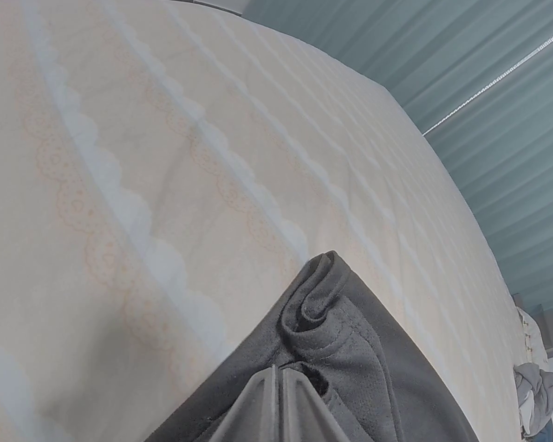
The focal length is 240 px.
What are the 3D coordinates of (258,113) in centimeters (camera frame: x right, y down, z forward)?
(-1.6, -9.6, 20.9)

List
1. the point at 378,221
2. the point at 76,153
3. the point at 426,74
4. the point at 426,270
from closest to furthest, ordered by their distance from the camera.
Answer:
the point at 76,153 < the point at 378,221 < the point at 426,270 < the point at 426,74

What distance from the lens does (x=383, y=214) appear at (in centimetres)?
25.7

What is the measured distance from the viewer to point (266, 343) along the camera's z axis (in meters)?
0.101

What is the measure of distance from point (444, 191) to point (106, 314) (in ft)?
2.671

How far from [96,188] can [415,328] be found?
0.853ft

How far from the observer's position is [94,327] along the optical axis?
0.227ft

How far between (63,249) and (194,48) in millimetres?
232

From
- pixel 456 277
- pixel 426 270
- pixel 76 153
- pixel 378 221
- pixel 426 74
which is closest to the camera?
pixel 76 153

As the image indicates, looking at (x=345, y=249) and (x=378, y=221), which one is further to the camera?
(x=378, y=221)

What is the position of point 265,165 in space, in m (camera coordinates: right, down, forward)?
(-0.008, -0.041, 0.175)

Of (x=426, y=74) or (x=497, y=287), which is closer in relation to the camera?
(x=497, y=287)

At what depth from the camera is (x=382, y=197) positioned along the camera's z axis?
281mm

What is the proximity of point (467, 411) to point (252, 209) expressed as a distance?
1.144ft

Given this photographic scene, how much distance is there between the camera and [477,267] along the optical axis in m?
0.517

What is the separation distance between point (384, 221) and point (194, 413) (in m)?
0.244

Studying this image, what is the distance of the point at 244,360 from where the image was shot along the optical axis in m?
0.094

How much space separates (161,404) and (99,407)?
23mm

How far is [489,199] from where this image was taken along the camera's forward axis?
3.956ft

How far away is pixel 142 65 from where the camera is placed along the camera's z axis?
15.6 cm

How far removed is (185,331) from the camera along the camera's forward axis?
0.088 metres

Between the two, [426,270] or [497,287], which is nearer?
[426,270]

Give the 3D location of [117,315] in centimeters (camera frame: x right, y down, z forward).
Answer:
(-6.0, 3.4, 7.6)
